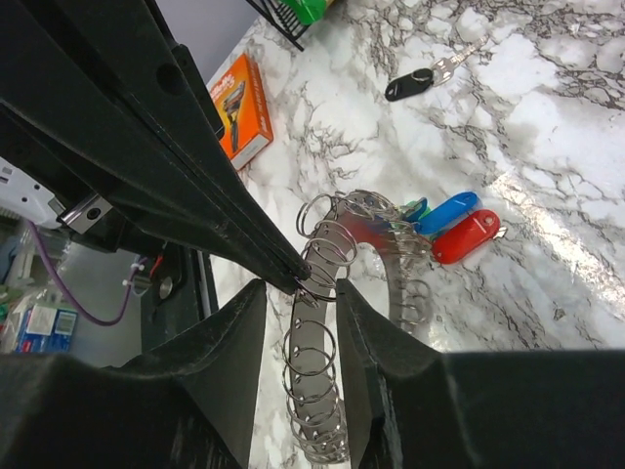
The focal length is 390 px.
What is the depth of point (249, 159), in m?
0.482
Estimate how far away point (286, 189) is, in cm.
41.6
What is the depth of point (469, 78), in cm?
30.2
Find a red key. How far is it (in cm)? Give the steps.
Pixel: (479, 229)
Edge pixels: (435, 259), (496, 215)
Apparent size = sqrt((496 - 435)^2 + (259 - 215)^2) = 75 px
Actual size: about 4.8 cm
Depth = focal length * actual size / apparent size = 390 * 4.8 / 75 = 25.0 cm
